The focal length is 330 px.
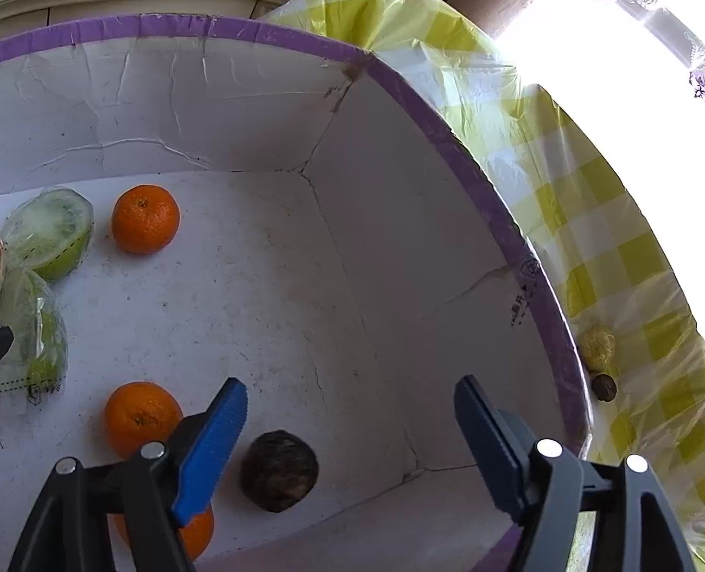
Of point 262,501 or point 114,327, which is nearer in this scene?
point 262,501

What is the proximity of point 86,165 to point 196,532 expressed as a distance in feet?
0.739

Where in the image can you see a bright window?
[679, 76]

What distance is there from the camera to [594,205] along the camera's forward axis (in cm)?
34.3

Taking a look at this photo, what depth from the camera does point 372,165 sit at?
20.1 centimetres

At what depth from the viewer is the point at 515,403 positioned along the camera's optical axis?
0.432 ft

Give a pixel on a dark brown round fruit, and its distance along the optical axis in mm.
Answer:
[279,470], 125 mm

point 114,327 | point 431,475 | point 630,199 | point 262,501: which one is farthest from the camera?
point 630,199

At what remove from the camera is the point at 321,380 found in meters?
0.185

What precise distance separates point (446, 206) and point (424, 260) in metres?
0.032

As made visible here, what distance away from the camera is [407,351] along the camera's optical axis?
7.51 inches

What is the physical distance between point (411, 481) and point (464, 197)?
0.160 metres

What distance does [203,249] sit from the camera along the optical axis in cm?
19.2

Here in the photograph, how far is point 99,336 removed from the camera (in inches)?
5.44

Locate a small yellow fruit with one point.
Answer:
[598, 346]

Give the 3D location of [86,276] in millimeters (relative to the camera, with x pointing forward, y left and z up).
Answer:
(147, 152, 7)

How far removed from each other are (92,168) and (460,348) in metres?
0.258

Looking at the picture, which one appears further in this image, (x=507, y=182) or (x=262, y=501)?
(x=507, y=182)

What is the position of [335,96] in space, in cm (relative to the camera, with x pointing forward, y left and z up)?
(20.1, 1.2, 12.8)

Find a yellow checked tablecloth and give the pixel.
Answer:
(614, 244)

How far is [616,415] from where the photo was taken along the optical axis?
34.1cm
